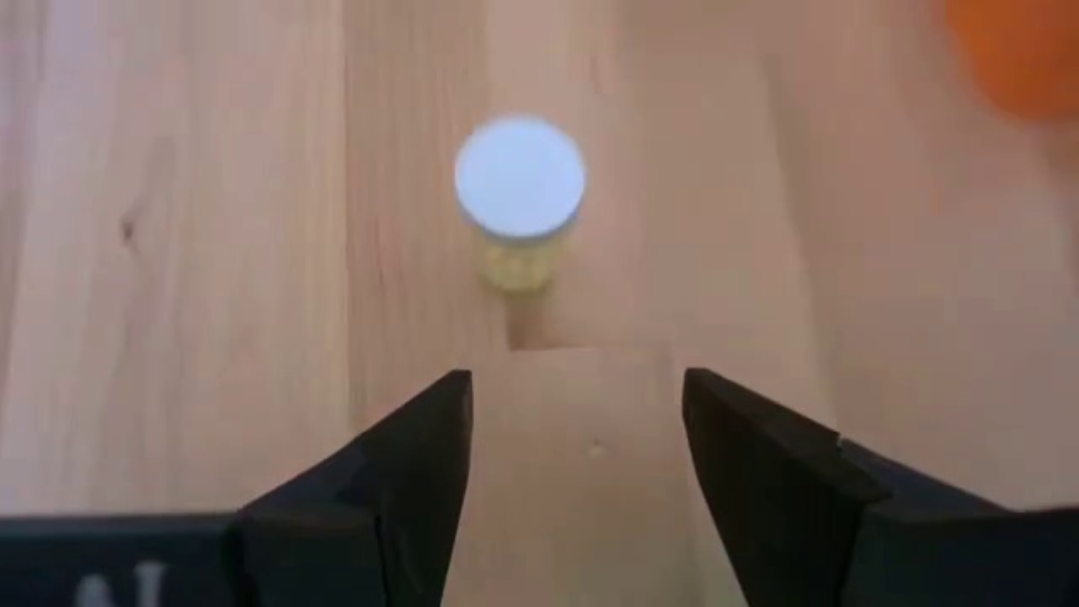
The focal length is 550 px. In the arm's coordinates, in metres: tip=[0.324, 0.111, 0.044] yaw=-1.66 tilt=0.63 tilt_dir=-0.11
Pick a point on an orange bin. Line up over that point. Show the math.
Orange bin: at (1017, 34)
Spot straight below the gripper: (570, 415)
Offset right in the image ≈ 0.141 m
Offset up in the image ≈ 0.117 m
Image right, in the arm's axes = (cos(yaw), sin(yaw)) = (cos(-1.66), sin(-1.66)) = (-0.089, -0.996)
Image up, in the arm's axes = (-sin(yaw), cos(yaw)) = (0.996, -0.089)
Move = offset right × image right + offset up × image up = 0.141 × (-0.089, -0.996) + 0.117 × (0.996, -0.089) = (0.104, -0.151) m
Target = tip + move = (0.324, 0.111) + (0.104, -0.151) = (0.428, -0.040) m
Length of the move = √(0.104² + (-0.151)²) = 0.183 m
Lined up already (within 0.02 m)? 0.183 ≥ 0.02, so no
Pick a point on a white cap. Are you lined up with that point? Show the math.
White cap: at (518, 159)
Spot straight below the gripper: (570, 415)
Offset right in the image ≈ -0.014 m
Offset up in the image ≈ 0.049 m
Image right, in the arm's axes = (cos(yaw), sin(yaw)) = (cos(-1.66), sin(-1.66)) = (-0.089, -0.996)
Image up, in the arm's axes = (-sin(yaw), cos(yaw)) = (0.996, -0.089)
Move = offset right × image right + offset up × image up = -0.014 × (-0.089, -0.996) + 0.049 × (0.996, -0.089) = (0.050, 0.010) m
Target = tip + move = (0.324, 0.111) + (0.050, 0.010) = (0.374, 0.121) m
Length of the move = √(0.050² + 0.010²) = 0.051 m
Lined up (within 0.02 m)? 0.051 ≥ 0.02, so no
